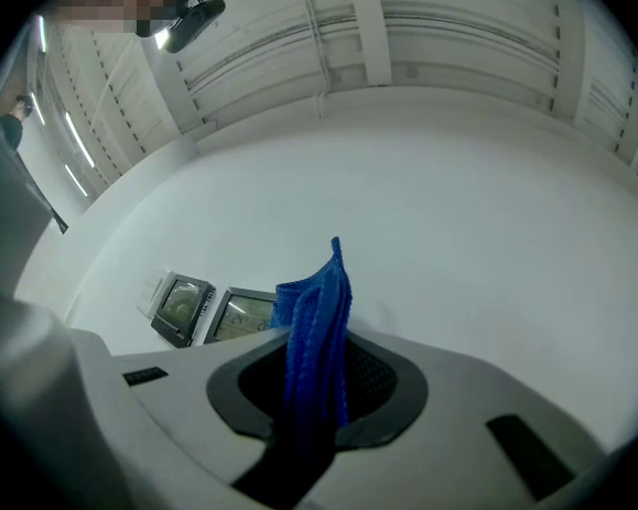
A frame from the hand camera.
Of point 181,253 and point 419,279, the one sitting further away is point 181,253.
Of point 246,112 and point 371,190, the one sitting further away is point 246,112.
Of point 214,115 and point 219,250, the one sitting further away is point 214,115.
Point 299,229 is at a depth of 22.0 centimeters.
